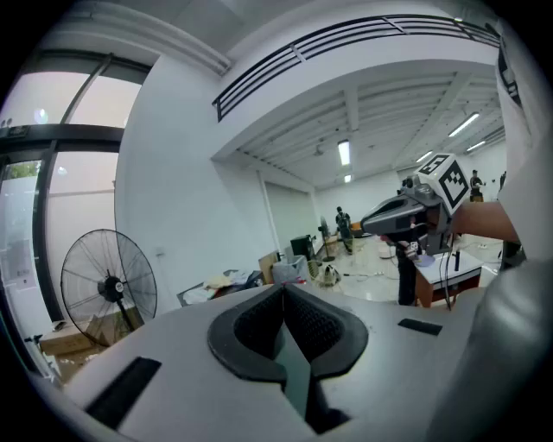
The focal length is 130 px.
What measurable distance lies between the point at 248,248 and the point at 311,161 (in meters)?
2.733

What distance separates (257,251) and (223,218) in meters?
0.849

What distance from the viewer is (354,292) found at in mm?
1990

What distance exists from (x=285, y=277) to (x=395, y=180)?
570.9 centimetres

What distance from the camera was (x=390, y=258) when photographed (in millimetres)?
2595

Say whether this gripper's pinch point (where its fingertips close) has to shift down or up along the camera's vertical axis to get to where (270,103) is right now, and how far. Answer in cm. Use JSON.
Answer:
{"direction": "up", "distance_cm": 134.6}

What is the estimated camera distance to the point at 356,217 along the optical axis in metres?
5.058

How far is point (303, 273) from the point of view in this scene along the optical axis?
2206mm

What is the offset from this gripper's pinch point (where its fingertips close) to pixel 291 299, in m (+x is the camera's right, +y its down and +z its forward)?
(0.002, 0.008, -0.017)

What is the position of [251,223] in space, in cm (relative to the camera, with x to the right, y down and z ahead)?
(-50.2, 5.7, 228.2)

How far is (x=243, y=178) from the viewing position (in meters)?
2.367

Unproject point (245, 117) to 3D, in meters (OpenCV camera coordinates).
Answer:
(-0.416, -1.270, 1.358)

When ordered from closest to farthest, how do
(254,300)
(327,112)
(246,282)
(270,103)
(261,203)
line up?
(254,300) < (246,282) < (270,103) < (327,112) < (261,203)

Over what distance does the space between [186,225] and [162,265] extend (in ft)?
1.663

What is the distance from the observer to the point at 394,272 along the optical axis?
6.694 ft

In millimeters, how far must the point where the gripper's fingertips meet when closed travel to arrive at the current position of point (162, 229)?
1571

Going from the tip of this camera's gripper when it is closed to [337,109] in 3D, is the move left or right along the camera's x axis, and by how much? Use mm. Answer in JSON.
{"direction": "right", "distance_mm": 856}

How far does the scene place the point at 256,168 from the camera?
2715mm

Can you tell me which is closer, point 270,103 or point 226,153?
point 270,103

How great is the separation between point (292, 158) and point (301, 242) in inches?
80.89

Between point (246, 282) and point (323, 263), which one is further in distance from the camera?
point (323, 263)

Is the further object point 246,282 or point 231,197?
point 231,197

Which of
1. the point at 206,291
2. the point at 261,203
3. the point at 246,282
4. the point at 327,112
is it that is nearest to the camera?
the point at 206,291

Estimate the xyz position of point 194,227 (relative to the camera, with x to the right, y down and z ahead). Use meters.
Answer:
(-1.017, 0.091, 1.416)

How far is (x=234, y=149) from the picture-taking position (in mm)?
1769

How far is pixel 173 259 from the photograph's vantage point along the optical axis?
1.124 metres

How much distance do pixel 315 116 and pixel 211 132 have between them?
1674mm
